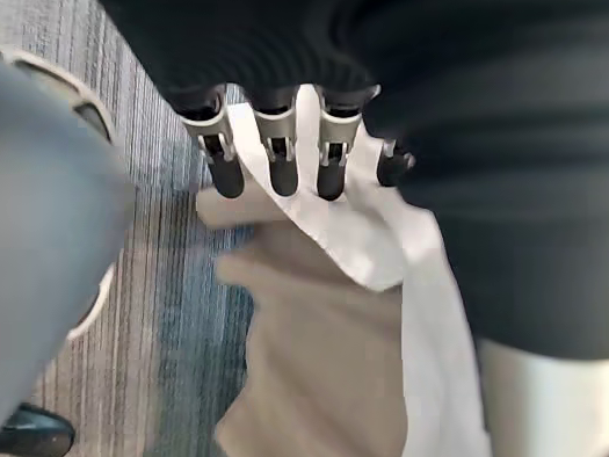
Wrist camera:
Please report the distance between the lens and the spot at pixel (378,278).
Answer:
16.0 centimeters
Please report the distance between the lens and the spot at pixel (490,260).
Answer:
6.3 centimeters
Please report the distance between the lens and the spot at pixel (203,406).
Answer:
61.7 centimeters
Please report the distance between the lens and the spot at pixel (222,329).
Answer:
62.7 centimeters
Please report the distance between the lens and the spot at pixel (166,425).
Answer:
58.8 centimeters
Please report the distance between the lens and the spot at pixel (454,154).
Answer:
5.9 centimeters
